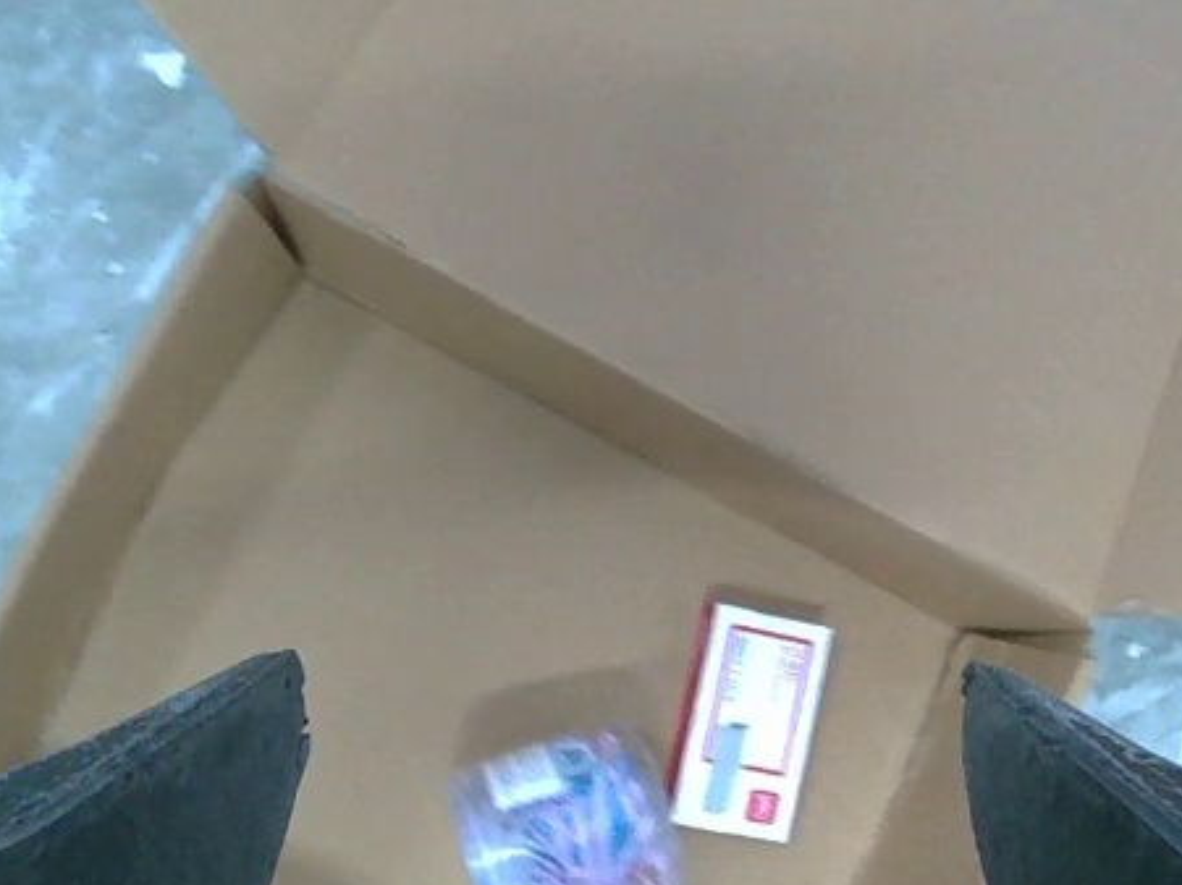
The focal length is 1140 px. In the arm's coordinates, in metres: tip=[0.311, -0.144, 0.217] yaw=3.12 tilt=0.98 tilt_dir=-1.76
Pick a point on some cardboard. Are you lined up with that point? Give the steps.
Cardboard: pixel (774, 278)
Going straight down, the gripper lands at: (505, 650)
Error right in the picture: about 0.068 m
Error up in the picture: about 0.103 m
Picture right, in the arm's axes = (cos(yaw), sin(yaw)) = (cos(3.12), sin(3.12)) = (-1.000, 0.022)
Picture up, in the arm's axes = (-sin(yaw), cos(yaw)) = (-0.022, -1.000)
Move = error right * picture right + error up * picture up = 0.068 * (-1.000, 0.022) + 0.103 * (-0.022, -1.000) = (-0.070, -0.102) m
Goal = tip + move = (0.311, -0.144) + (-0.070, -0.102) = (0.241, -0.246) m
Distance to move = sqrt((-0.070)^2 + (-0.102)^2) = 0.124 m
Lined up (within 0.02 m)? 0.124 >= 0.02, so no
